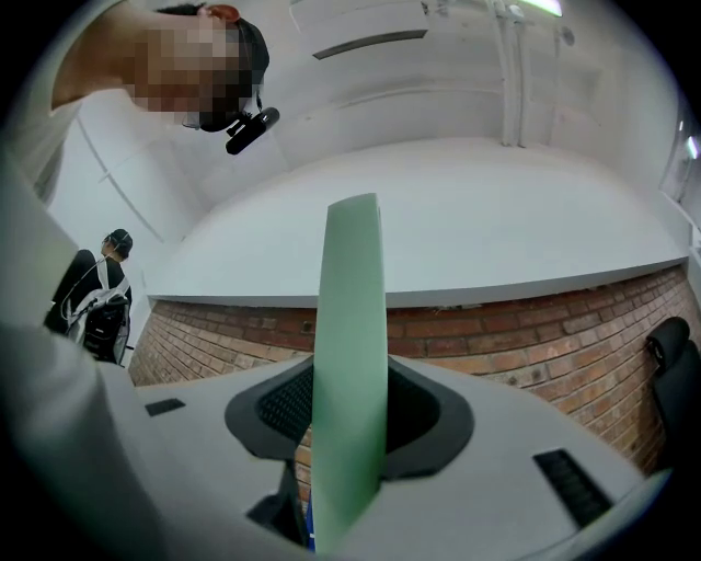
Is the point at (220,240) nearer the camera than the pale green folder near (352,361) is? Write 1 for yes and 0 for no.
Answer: 0
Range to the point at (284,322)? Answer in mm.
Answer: 614 mm, roughly.
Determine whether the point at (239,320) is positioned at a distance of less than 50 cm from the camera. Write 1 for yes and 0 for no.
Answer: 0
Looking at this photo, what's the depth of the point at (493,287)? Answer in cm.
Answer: I'd say 33.5 cm.
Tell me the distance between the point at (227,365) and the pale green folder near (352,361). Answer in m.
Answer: I'd say 0.781 m.
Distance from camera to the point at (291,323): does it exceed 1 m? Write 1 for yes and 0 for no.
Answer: 0
